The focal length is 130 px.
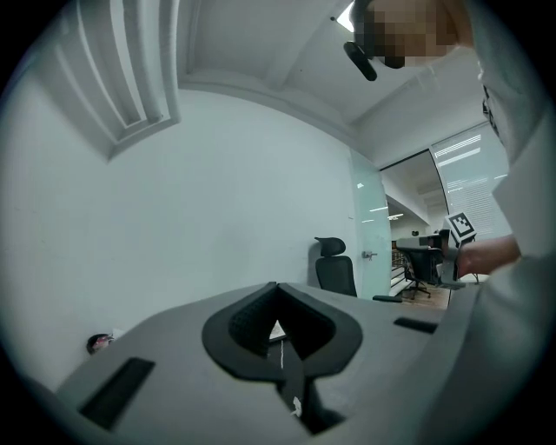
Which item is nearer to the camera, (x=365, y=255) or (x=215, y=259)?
(x=215, y=259)

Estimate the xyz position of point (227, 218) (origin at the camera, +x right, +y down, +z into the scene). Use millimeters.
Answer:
(-342, -18, 860)

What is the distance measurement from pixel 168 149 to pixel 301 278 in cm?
144.6

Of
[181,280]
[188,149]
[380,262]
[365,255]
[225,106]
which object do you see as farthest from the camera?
[380,262]

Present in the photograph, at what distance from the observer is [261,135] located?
3.533ft

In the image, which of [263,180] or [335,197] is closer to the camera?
[263,180]

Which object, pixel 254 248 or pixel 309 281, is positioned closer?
pixel 254 248

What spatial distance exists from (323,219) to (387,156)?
188.5cm

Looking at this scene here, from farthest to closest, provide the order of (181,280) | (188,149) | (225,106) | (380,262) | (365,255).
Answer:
(380,262) → (365,255) → (225,106) → (188,149) → (181,280)

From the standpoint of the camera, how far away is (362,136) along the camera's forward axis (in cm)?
209.0

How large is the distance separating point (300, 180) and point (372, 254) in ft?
3.53

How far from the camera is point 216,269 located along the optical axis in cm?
77.8

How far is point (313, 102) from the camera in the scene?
170.1cm

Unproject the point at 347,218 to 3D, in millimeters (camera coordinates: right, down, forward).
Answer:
(788, -29, 1366)

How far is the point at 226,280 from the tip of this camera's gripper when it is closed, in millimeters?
832

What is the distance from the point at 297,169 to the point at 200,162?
0.83 metres

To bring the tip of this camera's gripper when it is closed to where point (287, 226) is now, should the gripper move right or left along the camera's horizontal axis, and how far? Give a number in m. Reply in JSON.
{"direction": "right", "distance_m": 0.068}

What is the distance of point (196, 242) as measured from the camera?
756 millimetres

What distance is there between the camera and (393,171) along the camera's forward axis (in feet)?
8.69

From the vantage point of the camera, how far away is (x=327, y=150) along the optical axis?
4.684 ft

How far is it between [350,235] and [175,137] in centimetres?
188.6

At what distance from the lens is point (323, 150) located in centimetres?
139.2

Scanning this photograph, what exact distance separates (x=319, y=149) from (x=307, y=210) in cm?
80.3

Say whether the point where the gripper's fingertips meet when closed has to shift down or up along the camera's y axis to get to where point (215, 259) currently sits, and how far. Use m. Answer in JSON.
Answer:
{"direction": "down", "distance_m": 0.195}

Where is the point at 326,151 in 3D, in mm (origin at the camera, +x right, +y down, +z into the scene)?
(581, -832, 1408)

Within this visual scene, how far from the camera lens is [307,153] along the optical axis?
1.27 m

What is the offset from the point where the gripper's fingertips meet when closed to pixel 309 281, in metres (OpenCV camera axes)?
(0.266, 0.458, 0.933)
